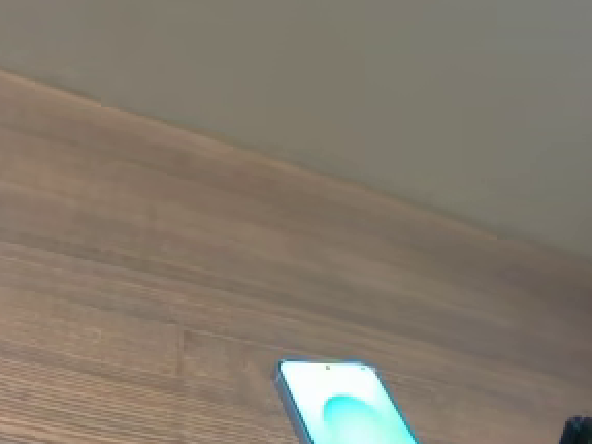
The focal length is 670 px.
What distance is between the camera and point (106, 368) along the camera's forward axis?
334 mm

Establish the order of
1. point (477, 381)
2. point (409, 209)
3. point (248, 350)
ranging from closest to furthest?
point (248, 350), point (477, 381), point (409, 209)

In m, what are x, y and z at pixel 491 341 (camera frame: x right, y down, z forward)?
(0.148, 0.091, 0.526)

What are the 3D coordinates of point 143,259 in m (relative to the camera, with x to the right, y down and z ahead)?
(-0.099, 0.024, 0.424)

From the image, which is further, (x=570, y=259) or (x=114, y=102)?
(x=570, y=259)

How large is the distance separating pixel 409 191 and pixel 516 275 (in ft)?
0.433

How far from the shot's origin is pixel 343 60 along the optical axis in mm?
615

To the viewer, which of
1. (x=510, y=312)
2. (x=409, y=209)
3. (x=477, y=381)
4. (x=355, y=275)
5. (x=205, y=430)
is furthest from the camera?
(x=409, y=209)

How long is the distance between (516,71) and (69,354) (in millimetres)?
496

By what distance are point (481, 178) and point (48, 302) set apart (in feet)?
1.584

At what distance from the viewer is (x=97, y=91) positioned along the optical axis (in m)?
0.597

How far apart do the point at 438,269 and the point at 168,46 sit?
1.010 feet

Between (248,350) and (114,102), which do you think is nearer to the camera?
(248,350)

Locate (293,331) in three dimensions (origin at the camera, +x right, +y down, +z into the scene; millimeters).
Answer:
(-2, 70, 430)

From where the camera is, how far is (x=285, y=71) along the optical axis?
0.613 m

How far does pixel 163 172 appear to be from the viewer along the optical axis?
0.533 metres

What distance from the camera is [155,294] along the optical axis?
0.400 meters

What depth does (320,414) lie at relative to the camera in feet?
1.199

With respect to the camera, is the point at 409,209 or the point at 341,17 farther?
the point at 409,209

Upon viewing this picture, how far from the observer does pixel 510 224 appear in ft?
2.419

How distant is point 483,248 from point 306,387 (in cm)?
35.3

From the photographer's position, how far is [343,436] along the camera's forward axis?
1.172ft

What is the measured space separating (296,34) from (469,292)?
270mm
